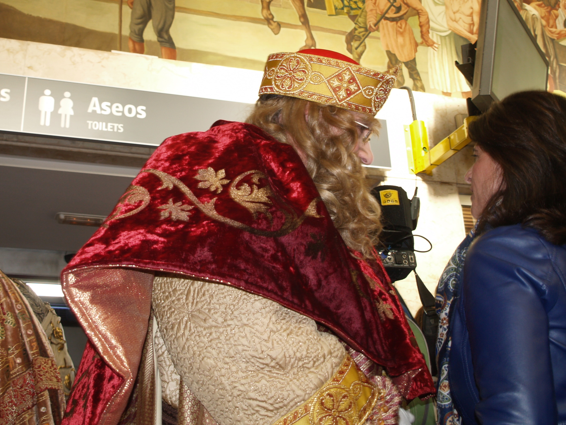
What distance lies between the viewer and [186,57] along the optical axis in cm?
414

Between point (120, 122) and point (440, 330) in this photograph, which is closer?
point (440, 330)

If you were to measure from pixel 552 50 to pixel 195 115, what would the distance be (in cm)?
321

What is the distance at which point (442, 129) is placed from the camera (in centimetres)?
456

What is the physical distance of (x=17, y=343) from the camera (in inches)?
92.0

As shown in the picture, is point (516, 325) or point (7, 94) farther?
point (7, 94)

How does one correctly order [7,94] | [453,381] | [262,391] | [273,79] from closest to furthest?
1. [262,391]
2. [453,381]
3. [273,79]
4. [7,94]

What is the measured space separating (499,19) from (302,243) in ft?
8.61

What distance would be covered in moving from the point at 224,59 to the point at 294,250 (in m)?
3.09

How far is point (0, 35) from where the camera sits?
3.73 metres

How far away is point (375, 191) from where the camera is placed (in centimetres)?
268

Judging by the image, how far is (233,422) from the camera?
1250 millimetres

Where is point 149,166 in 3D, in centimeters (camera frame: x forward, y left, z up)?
(148, 30, 10)

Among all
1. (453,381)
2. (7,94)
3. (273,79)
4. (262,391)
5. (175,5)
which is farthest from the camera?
(175,5)

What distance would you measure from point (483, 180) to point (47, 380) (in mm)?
1606

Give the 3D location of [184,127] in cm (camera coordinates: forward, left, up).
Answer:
(372, 56, 48)

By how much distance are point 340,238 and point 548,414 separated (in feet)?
1.67

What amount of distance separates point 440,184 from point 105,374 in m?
3.33

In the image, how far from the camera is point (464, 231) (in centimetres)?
436

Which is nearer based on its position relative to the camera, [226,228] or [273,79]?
[226,228]

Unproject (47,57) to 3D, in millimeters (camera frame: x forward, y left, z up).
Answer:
(3722, 1361, 893)

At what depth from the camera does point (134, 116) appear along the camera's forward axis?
3.63 m

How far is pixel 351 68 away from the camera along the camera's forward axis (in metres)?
1.97
